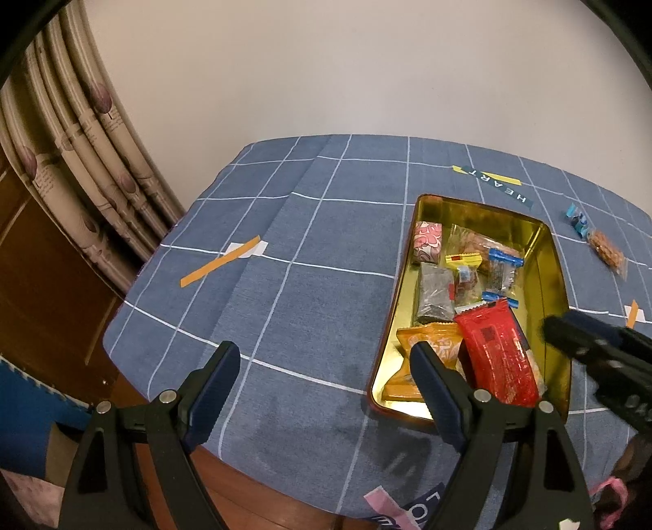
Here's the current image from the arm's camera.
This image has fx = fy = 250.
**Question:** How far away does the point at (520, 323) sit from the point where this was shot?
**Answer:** 7.9 inches, roughly.

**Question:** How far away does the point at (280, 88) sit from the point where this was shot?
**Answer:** 17.0 inches, roughly.

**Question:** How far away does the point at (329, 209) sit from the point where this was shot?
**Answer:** 13.7 inches, roughly.

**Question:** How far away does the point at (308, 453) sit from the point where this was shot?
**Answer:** 7.0 inches, roughly.

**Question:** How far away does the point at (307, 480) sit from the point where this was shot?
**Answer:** 6.4 inches, roughly.

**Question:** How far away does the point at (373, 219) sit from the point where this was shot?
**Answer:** 12.7 inches, roughly.

